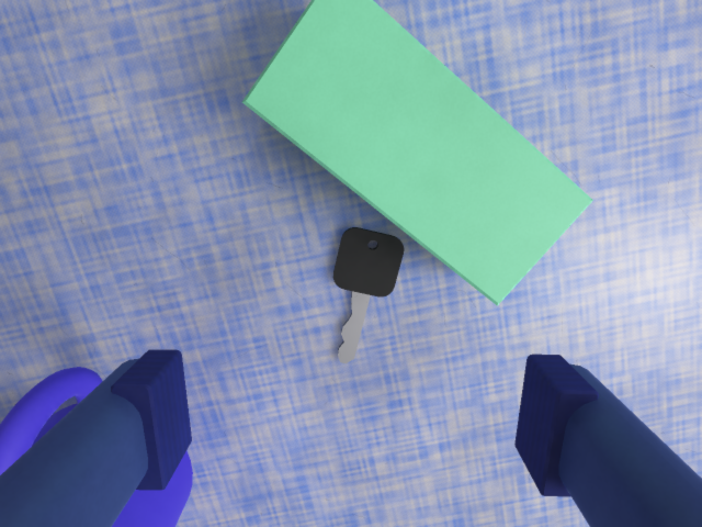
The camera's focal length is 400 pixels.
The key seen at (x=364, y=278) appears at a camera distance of 16.7 cm.
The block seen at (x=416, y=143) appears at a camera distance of 11.9 cm.
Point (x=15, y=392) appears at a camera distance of 17.8 cm.
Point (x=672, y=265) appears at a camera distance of 17.2 cm.
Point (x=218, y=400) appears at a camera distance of 18.2 cm.
